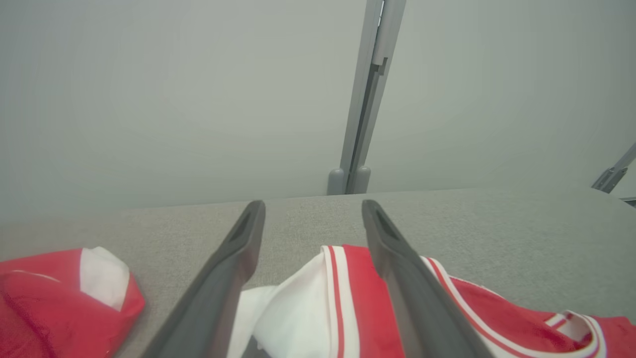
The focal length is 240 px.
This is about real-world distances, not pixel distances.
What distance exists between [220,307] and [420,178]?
69.8 centimetres

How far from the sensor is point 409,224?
296 mm

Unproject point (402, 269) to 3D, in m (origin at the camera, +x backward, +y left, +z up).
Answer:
(-0.068, -0.024, -0.027)

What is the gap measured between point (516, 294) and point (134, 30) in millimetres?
609

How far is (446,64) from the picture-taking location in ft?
1.638

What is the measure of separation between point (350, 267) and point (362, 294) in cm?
1.9

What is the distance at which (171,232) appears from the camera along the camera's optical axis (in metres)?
0.264

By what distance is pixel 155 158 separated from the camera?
516 millimetres

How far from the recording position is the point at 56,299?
5.78 inches

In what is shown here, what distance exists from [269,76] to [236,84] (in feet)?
0.209

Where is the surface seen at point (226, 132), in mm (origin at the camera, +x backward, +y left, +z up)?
(-509, 187, 84)

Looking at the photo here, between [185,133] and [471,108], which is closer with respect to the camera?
[185,133]

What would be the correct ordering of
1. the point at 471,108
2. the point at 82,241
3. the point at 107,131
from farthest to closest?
the point at 471,108 → the point at 107,131 → the point at 82,241

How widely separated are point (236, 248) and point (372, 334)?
0.396ft

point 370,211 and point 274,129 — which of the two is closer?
point 370,211

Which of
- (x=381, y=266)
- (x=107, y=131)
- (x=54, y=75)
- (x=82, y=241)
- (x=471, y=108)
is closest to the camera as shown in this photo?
(x=381, y=266)

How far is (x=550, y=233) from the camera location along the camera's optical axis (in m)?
0.303

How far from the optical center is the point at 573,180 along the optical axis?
0.788 m

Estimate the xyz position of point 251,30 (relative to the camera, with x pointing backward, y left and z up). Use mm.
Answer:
(-408, 109, 240)

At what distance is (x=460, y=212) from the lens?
12.85 inches

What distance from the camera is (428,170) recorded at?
2.201ft

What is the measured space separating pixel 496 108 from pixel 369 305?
628 mm
